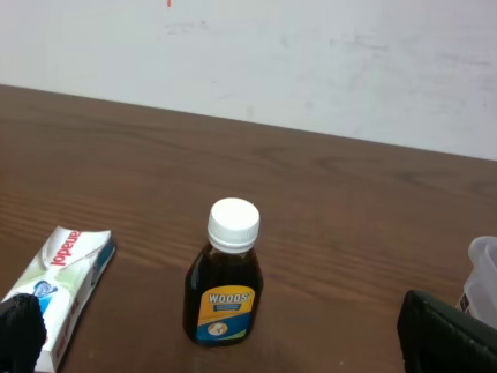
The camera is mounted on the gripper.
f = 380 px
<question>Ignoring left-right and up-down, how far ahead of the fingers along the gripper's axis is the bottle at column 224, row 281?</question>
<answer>~10.9 cm</answer>
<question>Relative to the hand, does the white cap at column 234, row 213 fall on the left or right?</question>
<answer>Right</answer>
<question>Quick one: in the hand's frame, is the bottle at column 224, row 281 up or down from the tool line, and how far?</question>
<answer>8.6 cm down</answer>
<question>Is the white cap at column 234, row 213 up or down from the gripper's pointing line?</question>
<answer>Down</answer>
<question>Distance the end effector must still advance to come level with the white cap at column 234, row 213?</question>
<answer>~11.9 cm</answer>
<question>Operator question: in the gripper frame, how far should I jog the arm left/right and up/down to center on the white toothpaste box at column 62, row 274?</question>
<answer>11.0 cm left; 11.0 cm down</answer>
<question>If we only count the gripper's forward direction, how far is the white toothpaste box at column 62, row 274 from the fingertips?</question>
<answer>~14.3 cm</answer>
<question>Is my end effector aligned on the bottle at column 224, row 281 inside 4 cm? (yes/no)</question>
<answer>No</answer>
